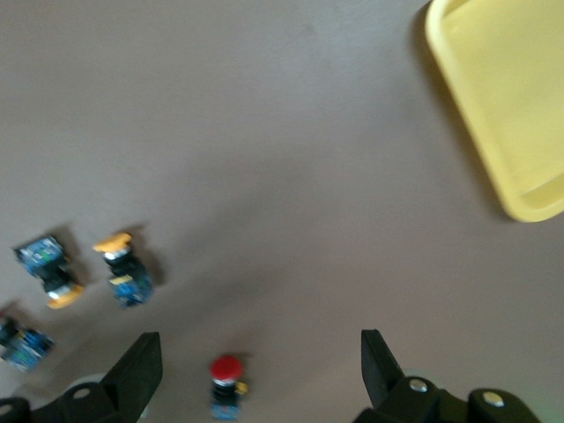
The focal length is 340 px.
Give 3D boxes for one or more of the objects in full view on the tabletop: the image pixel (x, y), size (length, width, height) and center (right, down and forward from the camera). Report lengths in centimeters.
small toy figurine: [43, 257], [8.1, 3.6, 4.0], [-25.8, 6.7, 38.7] cm
small toy figurine: [130, 282], [8.1, 3.5, 3.7], [-17.6, 6.4, 38.8] cm
small toy figurine: [226, 390], [8.2, 4.3, 3.0], [-6.9, 22.6, 44.0] cm

